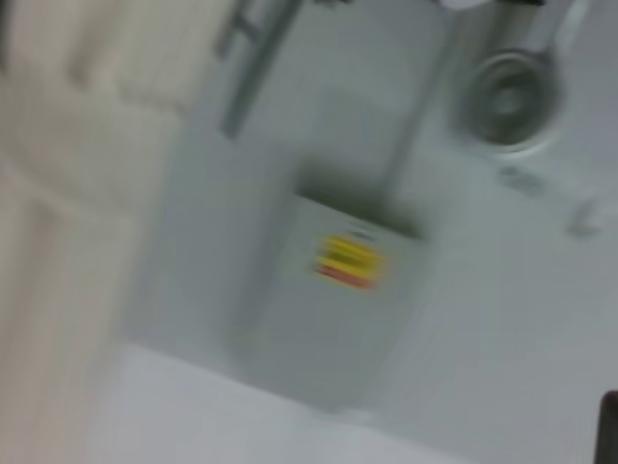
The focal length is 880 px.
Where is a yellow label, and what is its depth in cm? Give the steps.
Pixel: (347, 260)
Endpoints: (321, 251), (379, 273)
Size in the image = √((379 - 321)² + (273 - 251)²) = 62 px
Real size ≈ 30.7 cm
Distance from the camera = focal length · real size / size in the image = 880 · 30.7 / 62 = 435.7 cm
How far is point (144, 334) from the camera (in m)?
4.339
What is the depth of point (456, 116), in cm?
403.2
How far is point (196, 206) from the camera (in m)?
4.202
